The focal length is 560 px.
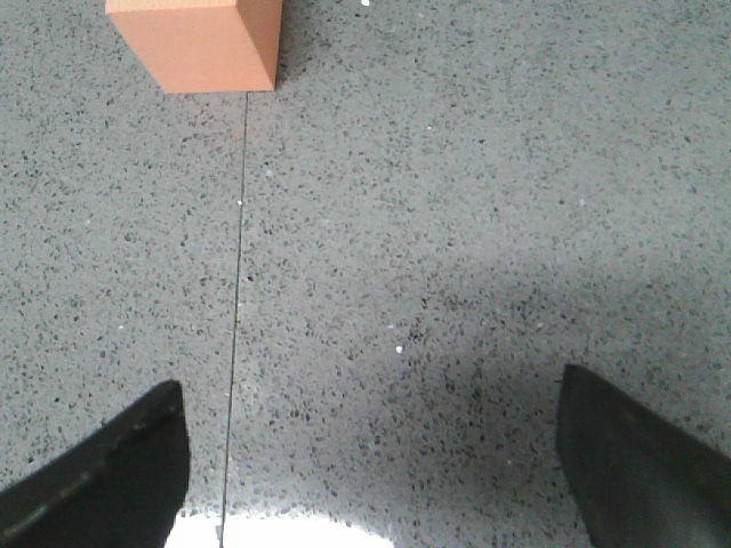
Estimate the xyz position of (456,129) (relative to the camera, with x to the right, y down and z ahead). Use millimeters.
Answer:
(47, -66, 283)

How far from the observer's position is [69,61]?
1.053 feet

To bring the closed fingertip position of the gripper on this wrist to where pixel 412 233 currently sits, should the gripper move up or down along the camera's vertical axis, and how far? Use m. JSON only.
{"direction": "up", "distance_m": 0.045}

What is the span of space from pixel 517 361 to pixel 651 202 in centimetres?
9.8

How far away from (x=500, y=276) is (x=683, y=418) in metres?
0.093

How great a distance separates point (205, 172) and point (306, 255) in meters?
0.071

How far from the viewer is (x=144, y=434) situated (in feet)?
0.308

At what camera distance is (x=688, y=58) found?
28.2 cm

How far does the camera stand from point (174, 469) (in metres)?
0.105

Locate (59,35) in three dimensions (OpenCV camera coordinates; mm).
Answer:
(-174, -130, 327)

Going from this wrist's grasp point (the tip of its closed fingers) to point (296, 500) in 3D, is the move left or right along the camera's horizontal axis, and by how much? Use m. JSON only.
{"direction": "left", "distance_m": 0.030}

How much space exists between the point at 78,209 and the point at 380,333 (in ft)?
0.554

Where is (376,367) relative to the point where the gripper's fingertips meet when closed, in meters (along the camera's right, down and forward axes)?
(0.003, 0.016, 0.134)

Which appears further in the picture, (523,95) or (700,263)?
(523,95)

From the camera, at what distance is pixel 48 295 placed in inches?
10.92

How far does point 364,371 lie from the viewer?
251mm

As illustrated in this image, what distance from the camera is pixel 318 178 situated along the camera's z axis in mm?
282

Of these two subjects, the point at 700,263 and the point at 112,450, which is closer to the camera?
the point at 112,450

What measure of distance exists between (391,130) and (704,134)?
0.149 metres

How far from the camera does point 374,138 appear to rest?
28.6 cm

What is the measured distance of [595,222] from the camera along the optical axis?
10.28 inches

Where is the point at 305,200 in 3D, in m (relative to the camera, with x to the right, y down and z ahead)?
(-0.028, -0.030, 0.279)

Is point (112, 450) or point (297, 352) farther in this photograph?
point (297, 352)

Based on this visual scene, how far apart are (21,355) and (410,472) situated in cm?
19.0

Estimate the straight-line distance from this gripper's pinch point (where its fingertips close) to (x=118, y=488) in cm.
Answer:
5.0

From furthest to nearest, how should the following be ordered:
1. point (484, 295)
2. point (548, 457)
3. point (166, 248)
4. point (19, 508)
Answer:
point (166, 248)
point (484, 295)
point (548, 457)
point (19, 508)

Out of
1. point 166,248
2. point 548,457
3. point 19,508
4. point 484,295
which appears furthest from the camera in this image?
point 166,248
